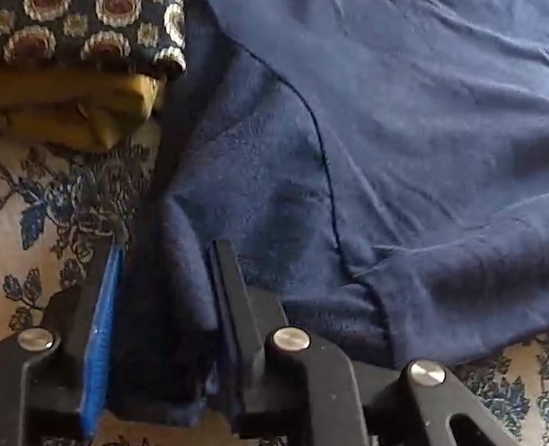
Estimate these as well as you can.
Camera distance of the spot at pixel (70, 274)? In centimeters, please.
14.0 cm
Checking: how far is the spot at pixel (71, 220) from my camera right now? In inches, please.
5.9 in
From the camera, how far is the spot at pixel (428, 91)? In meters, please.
0.217 m
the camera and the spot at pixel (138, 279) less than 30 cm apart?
yes
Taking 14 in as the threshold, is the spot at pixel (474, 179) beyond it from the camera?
no
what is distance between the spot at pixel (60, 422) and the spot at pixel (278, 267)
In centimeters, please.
8.7 cm
